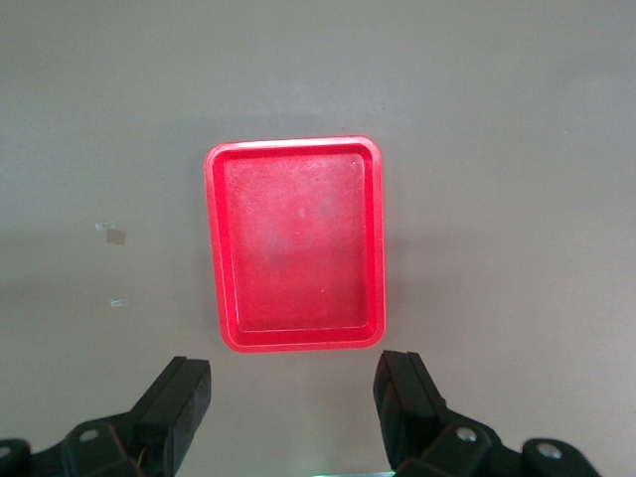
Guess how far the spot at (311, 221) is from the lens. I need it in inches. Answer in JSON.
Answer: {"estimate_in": 24.0}
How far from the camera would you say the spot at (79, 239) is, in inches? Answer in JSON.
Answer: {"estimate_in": 24.5}
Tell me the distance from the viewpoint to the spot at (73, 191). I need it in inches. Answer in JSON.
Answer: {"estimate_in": 24.0}
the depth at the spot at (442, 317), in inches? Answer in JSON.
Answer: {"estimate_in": 25.1}
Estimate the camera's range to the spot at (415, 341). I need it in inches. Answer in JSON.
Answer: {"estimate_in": 25.4}
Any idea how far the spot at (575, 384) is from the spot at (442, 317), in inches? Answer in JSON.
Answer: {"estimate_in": 10.5}
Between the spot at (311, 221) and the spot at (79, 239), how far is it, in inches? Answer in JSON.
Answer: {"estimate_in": 14.9}
